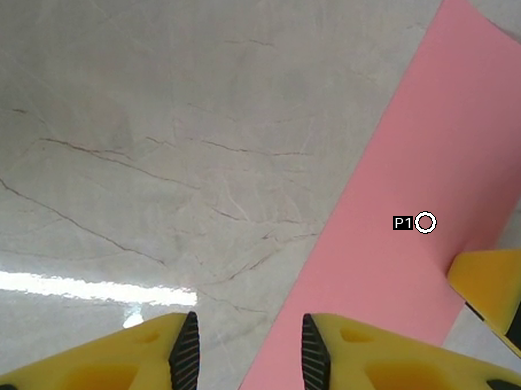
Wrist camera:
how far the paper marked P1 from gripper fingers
14.3 cm
